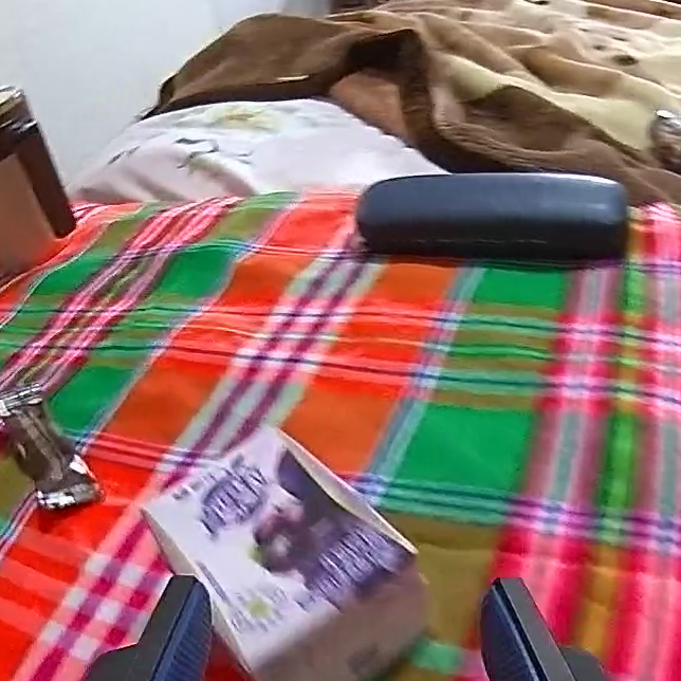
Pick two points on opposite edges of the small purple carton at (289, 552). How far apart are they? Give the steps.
Physical size ≈ 7.7 cm
Edge pixels: (223, 455), (375, 678)
Size in the image = √((375 − 223)² + (678 − 455)²) = 270 px
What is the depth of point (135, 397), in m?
0.29
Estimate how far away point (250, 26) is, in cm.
83.9
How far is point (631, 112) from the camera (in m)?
0.61
